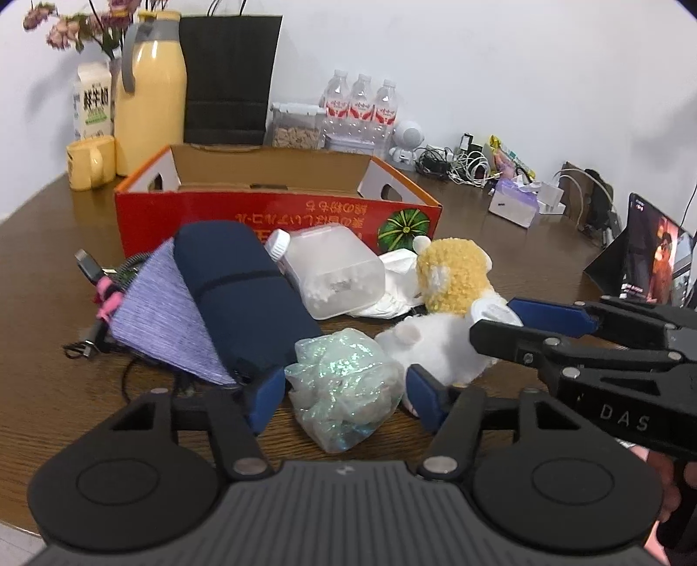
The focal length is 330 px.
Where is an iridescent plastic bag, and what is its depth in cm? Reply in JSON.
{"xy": [347, 385], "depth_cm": 15.2}
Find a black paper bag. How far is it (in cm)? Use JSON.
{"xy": [228, 52], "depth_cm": 48.9}
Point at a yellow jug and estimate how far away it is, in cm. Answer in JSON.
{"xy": [151, 83], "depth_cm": 37.8}
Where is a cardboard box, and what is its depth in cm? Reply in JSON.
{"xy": [192, 197], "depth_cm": 24.5}
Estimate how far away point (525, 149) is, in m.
0.900
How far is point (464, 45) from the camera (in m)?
0.662
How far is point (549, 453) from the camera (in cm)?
5.5
